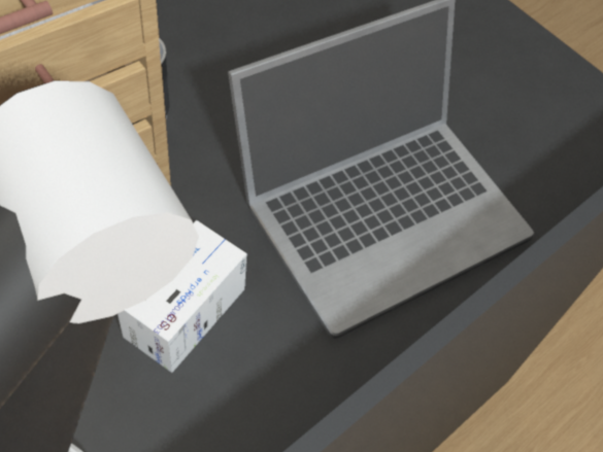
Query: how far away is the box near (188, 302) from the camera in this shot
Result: 80.9 centimeters
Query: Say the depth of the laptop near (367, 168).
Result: 101.0 centimeters
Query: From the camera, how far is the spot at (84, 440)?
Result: 80.7 centimeters
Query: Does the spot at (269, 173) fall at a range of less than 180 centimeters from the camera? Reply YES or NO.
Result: YES
